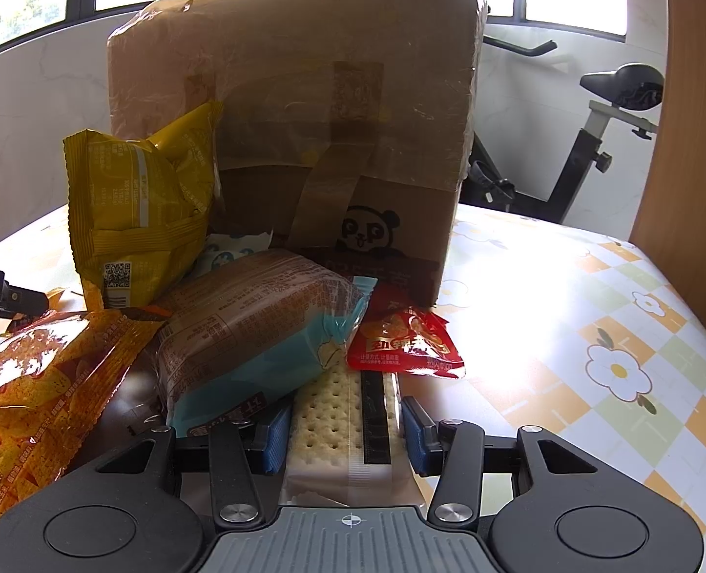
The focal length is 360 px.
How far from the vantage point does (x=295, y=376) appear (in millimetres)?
121

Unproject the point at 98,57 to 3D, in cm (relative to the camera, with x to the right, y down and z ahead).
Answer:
(-77.6, -74.1, 76.3)

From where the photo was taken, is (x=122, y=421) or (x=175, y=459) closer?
(x=175, y=459)

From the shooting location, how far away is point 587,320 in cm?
24.9

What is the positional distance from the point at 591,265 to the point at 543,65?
1056mm

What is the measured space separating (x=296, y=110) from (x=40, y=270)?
1.016 feet

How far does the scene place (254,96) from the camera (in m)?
0.20

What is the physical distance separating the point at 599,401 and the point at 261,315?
0.19 meters

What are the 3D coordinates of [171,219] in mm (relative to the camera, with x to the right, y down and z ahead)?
(-88, -34, 161)

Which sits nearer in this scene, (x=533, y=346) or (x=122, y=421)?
(x=122, y=421)

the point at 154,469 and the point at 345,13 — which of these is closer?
the point at 154,469

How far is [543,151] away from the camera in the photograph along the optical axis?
1.09 metres

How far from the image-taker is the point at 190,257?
7.26 inches

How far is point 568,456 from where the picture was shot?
6.9cm

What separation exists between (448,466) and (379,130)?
180 mm

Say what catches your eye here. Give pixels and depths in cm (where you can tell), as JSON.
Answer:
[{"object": "clear-wrapped cracker pack", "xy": [344, 419]}, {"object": "brown-and-teal packet", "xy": [257, 322], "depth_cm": 11.8}, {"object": "cardboard box", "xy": [305, 127], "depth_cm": 20.6}]

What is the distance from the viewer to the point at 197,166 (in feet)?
0.59

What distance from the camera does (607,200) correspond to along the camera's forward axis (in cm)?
94.0
